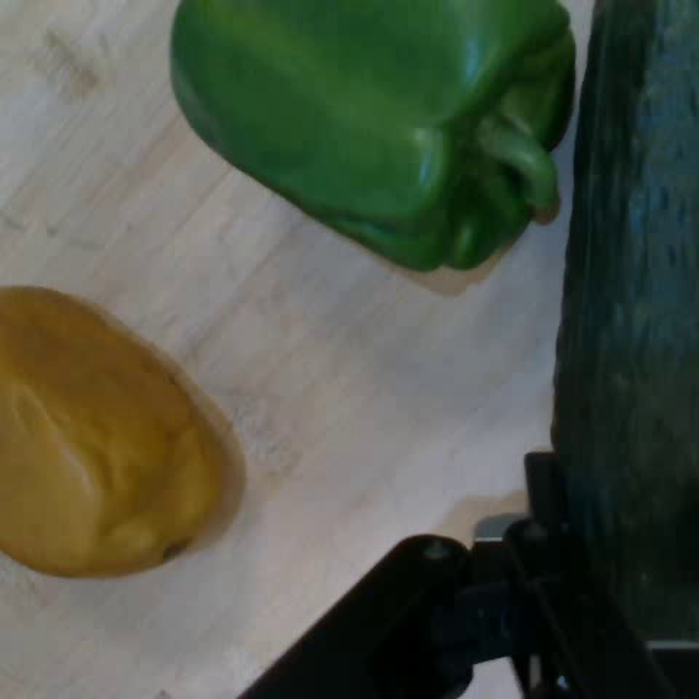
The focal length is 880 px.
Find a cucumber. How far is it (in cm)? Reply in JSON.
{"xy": [656, 291], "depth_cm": 15.1}
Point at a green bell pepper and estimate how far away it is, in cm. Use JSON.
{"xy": [380, 123], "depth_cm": 17.5}
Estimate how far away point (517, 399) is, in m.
0.239
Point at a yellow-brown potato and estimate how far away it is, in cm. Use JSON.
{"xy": [95, 439], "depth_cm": 21.4}
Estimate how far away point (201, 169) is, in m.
0.256
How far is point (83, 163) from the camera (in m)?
0.266
